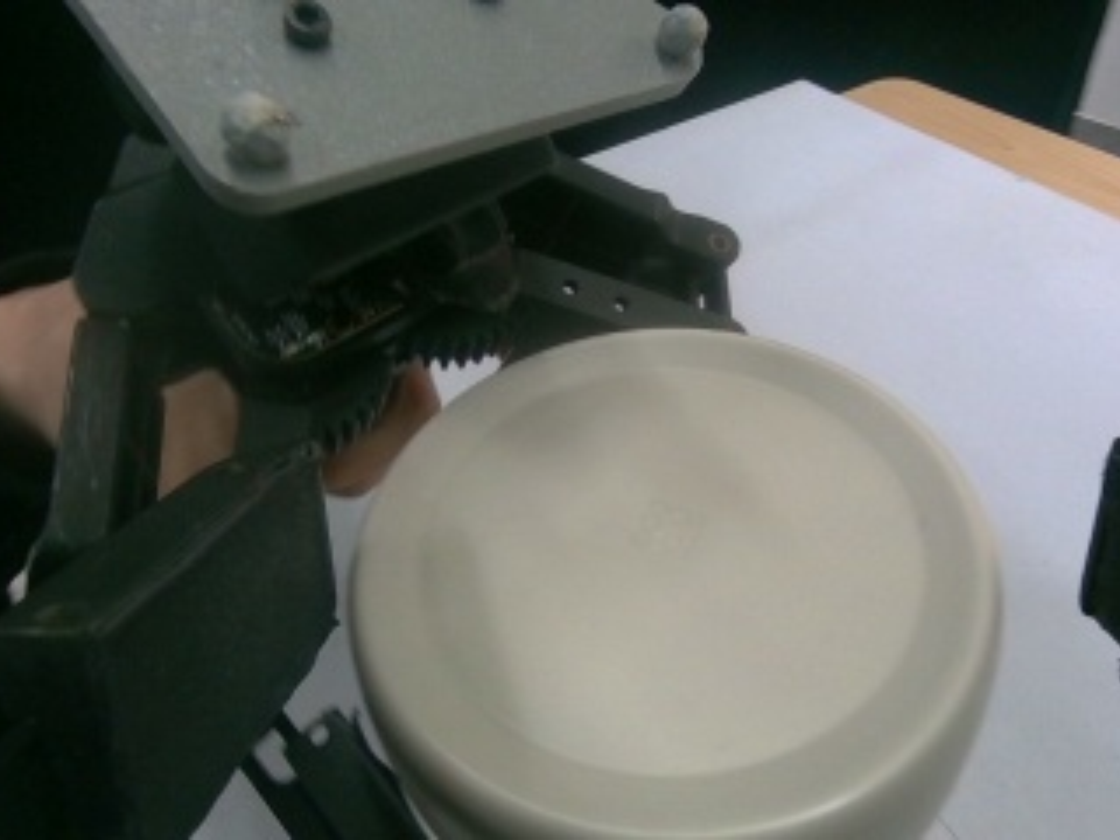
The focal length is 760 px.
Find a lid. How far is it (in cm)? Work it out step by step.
Location: (677, 572)
Edge pixels: (354, 586), (995, 580)
Size in the image = √((995 - 354)² + (586 - 580)²) = 641 px
Real size ≈ 6.2 cm
Depth = focal length × real size / size in the image = 760 × 6.2 / 641 = 7.4 cm
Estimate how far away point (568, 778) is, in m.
0.061
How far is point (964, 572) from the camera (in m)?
0.074
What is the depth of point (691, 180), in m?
0.480
